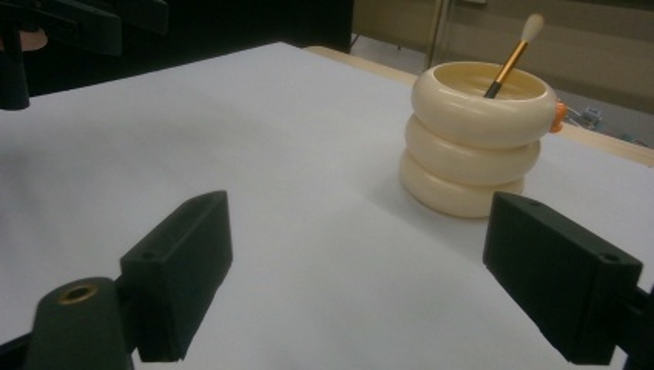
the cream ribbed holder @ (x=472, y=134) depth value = 22.4 cm
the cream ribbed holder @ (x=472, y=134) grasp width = 9.5 cm
